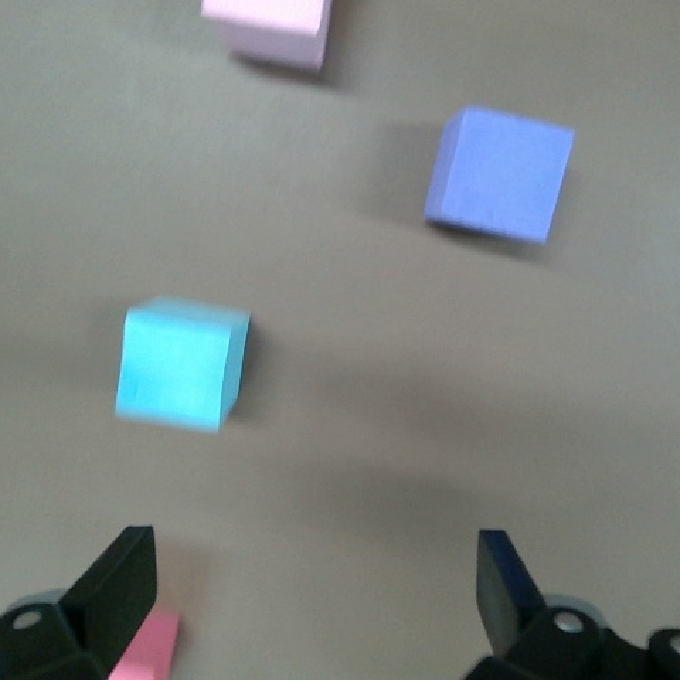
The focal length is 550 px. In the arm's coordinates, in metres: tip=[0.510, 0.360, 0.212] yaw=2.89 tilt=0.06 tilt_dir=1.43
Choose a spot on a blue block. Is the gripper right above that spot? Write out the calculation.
Blue block: at (500, 162)
Where the gripper would land: (336, 372)
Offset right in the image ≈ 0.091 m
Offset up in the image ≈ 0.131 m
Image right, in the arm's axes = (cos(yaw), sin(yaw)) = (cos(2.89), sin(2.89)) = (-0.969, 0.249)
Image up, in the arm's axes = (-sin(yaw), cos(yaw)) = (-0.249, -0.969)
Move = offset right × image right + offset up × image up = 0.091 × (-0.969, 0.249) + 0.131 × (-0.249, -0.969) = (-0.121, -0.104) m
New position = tip + move = (0.510, 0.360) + (-0.121, -0.104) = (0.389, 0.256) m
Distance to move = √((-0.121)² + (-0.104)²) = 0.160 m
Lined up (within 0.02 m)? 0.160 ≥ 0.02, so no
